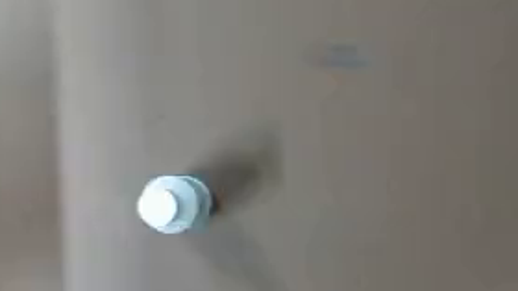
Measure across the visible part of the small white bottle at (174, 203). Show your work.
Actual size ≈ 4.6 cm
Edges: (174, 175), (174, 232)
Size in the image = 232 - 175 = 57 px
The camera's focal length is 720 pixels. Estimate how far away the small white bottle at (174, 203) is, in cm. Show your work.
Depth = focal length * actual size / size in the image = 720 * 4.6 / 57 = 58.1 cm
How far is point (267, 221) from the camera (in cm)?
62.7
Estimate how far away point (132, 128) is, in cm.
63.3
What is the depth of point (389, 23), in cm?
60.1
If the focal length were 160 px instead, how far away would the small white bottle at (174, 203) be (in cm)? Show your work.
Depth = focal length * actual size / size in the image = 160 * 4.6 / 57 = 12.9 cm
